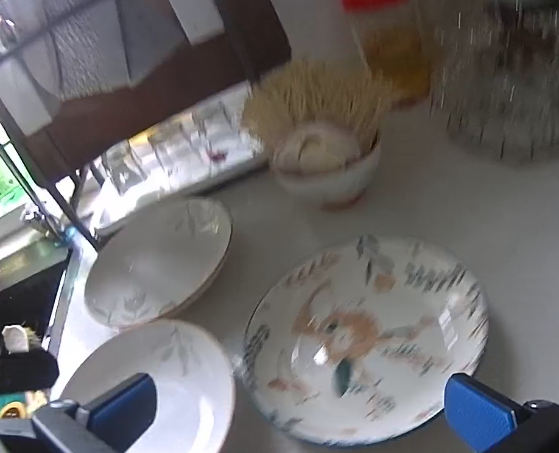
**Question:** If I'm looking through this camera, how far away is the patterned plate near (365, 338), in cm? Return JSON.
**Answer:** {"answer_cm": 34.0}

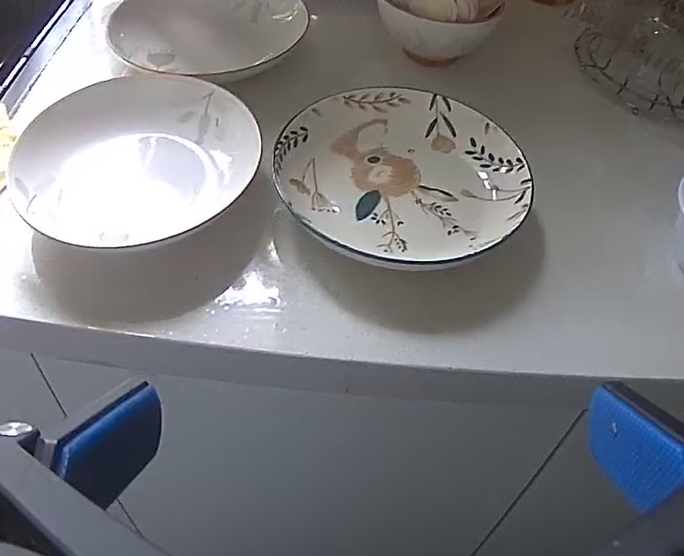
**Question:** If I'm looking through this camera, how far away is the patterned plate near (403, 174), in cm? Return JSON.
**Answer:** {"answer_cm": 50.2}

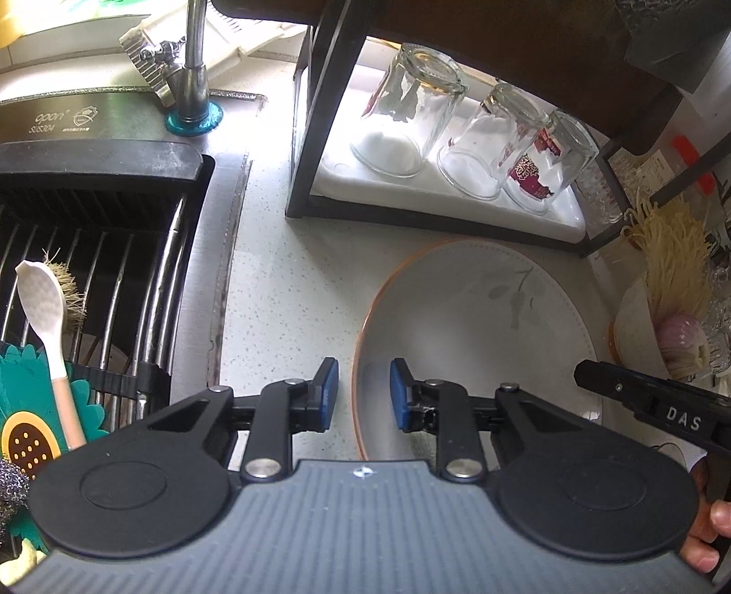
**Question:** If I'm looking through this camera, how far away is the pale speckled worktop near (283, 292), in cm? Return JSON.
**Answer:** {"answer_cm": 18.3}

